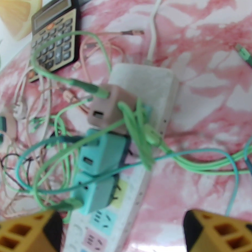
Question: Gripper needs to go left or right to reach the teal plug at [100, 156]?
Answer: left

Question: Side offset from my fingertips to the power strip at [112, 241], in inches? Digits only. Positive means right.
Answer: -0.6

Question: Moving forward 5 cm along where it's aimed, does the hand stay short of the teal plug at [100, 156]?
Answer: yes

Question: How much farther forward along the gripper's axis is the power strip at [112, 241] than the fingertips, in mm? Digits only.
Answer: 53

